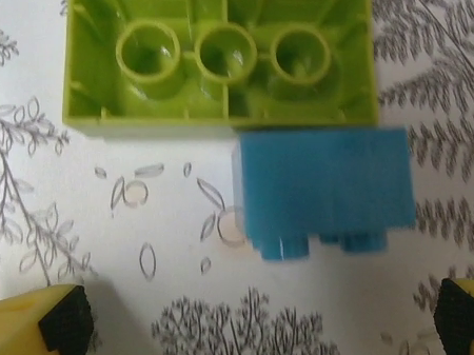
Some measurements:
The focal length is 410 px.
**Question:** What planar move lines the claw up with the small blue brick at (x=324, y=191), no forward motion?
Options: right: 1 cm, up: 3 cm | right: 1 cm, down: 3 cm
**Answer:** right: 1 cm, up: 3 cm

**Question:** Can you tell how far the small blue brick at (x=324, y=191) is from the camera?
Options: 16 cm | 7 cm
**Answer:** 7 cm

